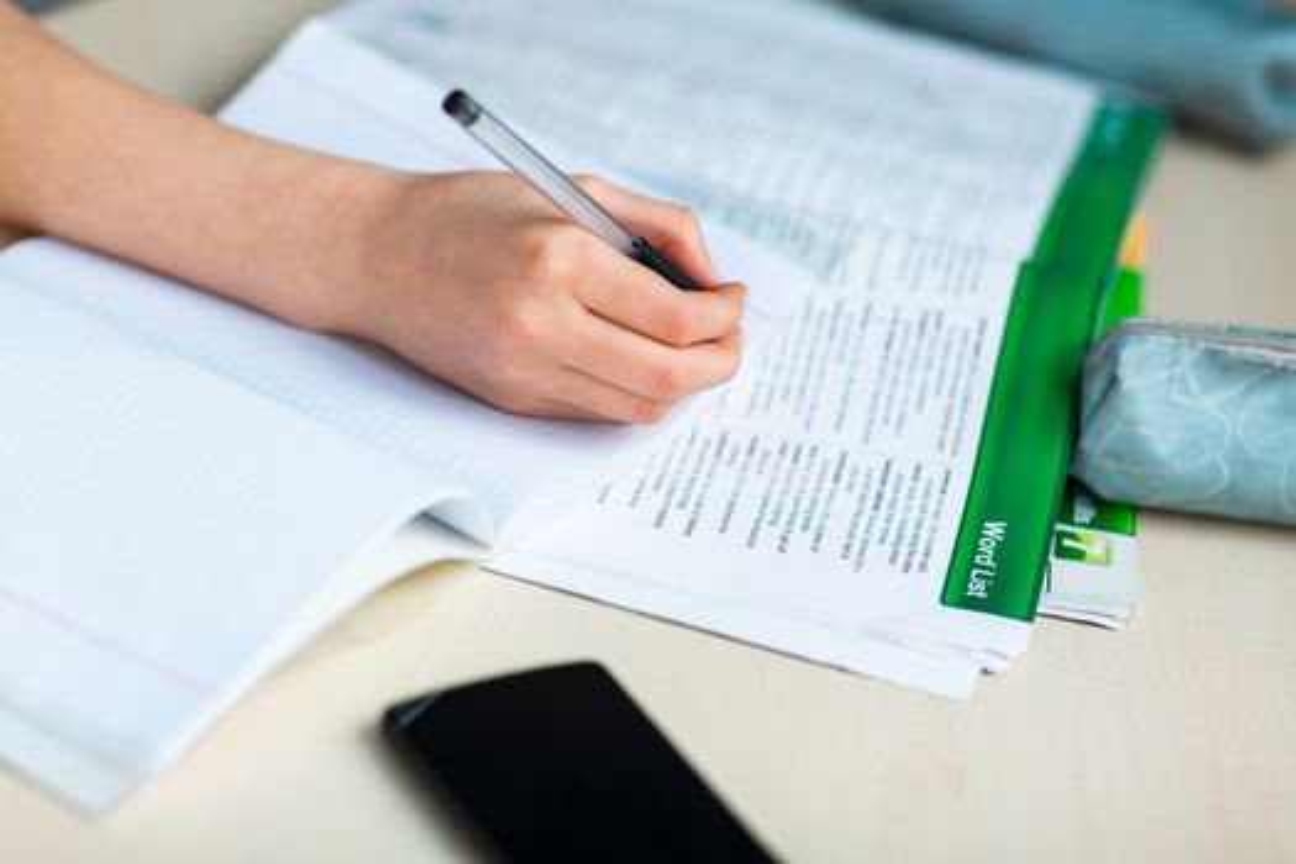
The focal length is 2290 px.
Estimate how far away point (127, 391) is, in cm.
75.6
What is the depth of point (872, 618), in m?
0.741
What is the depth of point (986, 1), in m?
1.096
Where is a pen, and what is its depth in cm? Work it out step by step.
Pixel: (559, 186)
Edge pixels: (445, 97), (699, 290)
Span in pixels = sqrt((699 - 445)^2 + (290 - 97)^2) = 319 px
Actual span: about 10.5 cm
Depth = focal length * actual span / span in pixels = 2290 * 10.5 / 319 = 75.4 cm
